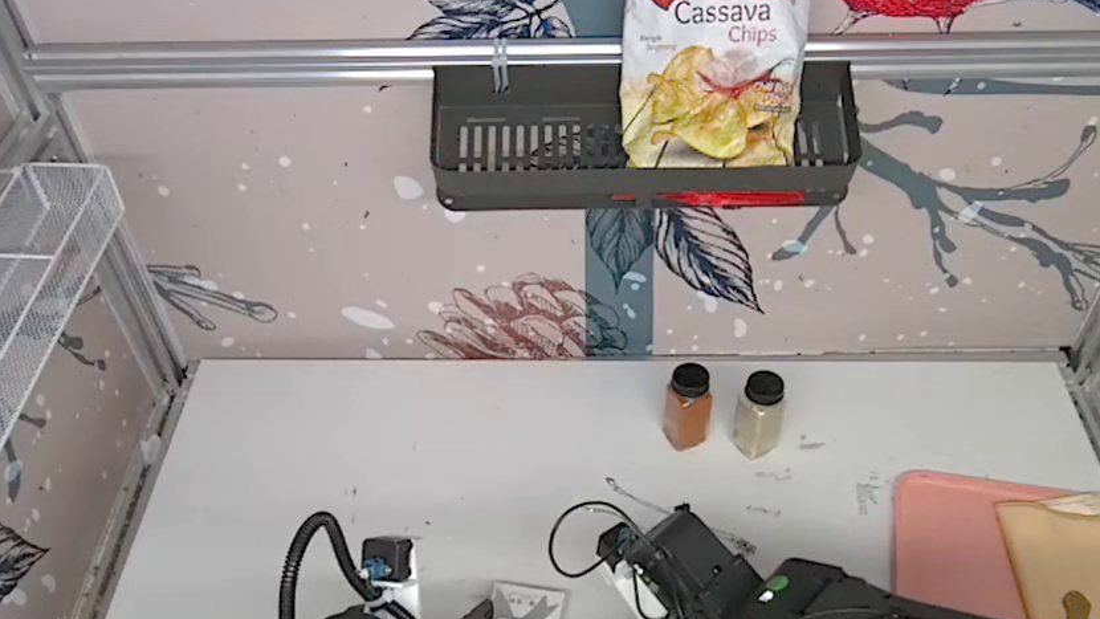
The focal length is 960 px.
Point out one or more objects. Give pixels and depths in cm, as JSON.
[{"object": "orange spice jar", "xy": [688, 406], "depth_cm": 108.0}, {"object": "beige spice jar", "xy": [760, 412], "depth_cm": 107.4}]
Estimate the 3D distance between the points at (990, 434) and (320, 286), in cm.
83.7
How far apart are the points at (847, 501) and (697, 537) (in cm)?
44.0
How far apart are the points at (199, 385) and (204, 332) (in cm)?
6.9
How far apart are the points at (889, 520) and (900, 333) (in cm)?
29.1
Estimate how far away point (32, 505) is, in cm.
98.8
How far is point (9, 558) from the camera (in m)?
0.949
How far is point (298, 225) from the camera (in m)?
1.121
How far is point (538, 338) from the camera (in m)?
1.253
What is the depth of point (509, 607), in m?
0.962
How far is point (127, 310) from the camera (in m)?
1.174
